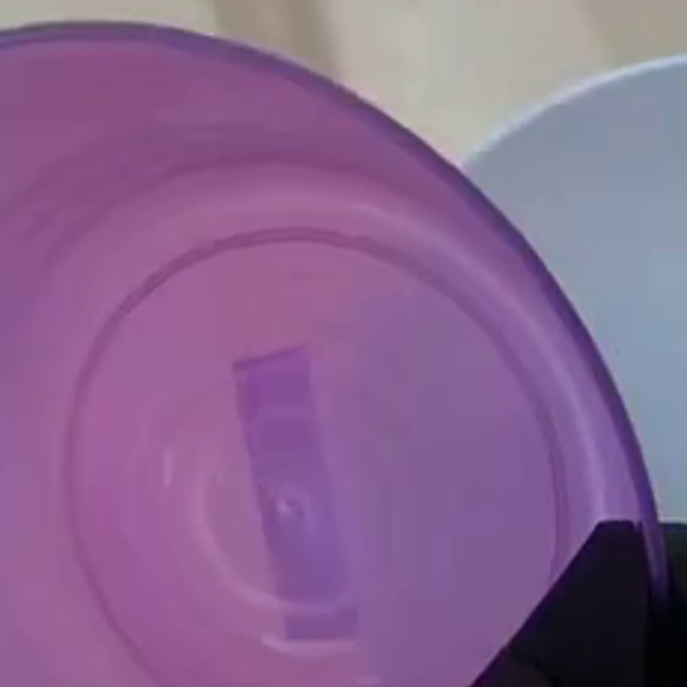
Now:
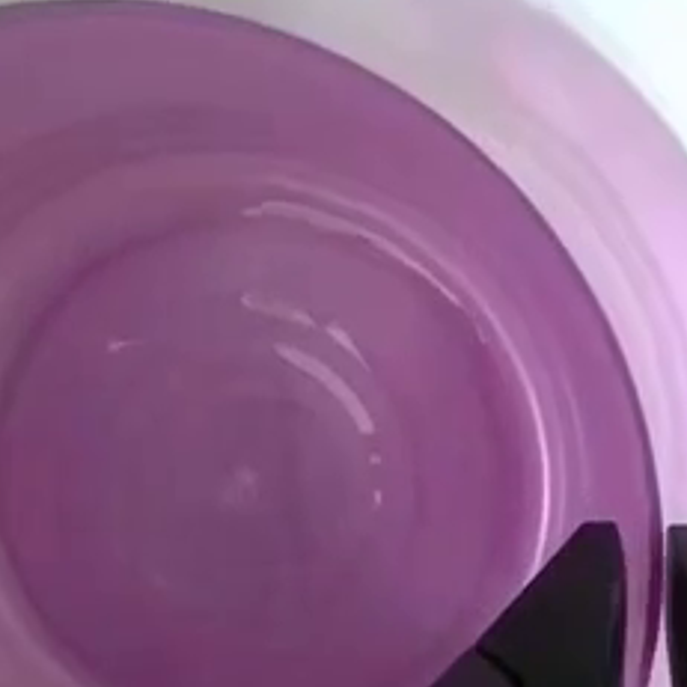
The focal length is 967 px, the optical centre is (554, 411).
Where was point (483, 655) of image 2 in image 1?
on the gripper
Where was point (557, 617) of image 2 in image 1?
on the gripper
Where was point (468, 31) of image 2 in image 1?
out of view
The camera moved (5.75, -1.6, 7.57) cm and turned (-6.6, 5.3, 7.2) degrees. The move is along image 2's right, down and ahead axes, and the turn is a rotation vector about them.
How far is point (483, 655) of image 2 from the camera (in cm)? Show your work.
Same point in image 1: it moves with the camera, so can't triangulate
Depth ≈ 7.2 cm
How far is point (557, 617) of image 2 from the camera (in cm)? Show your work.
Same point in image 1: it moves with the camera, so can't triangulate
Depth ≈ 7.9 cm
